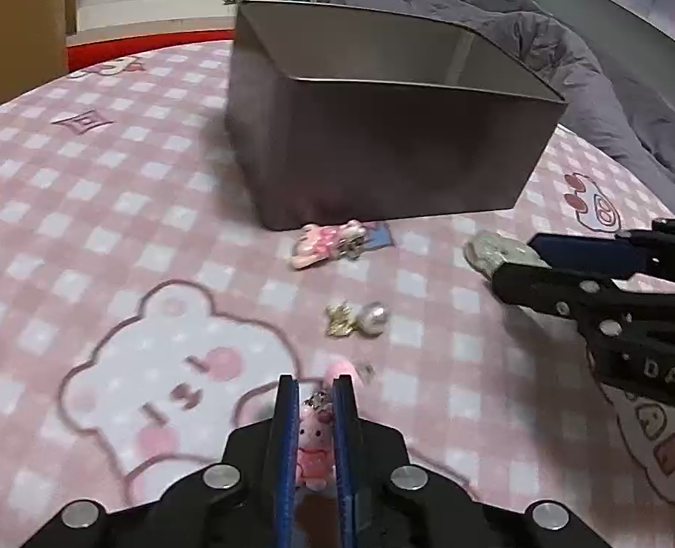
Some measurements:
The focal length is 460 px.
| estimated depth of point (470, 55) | 9.6 in |
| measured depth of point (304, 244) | 6.9 in |
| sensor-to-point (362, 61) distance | 9.2 in |
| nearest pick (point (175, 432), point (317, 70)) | point (175, 432) |
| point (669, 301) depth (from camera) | 4.8 in |
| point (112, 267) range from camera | 6.0 in |
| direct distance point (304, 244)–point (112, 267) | 2.9 in |
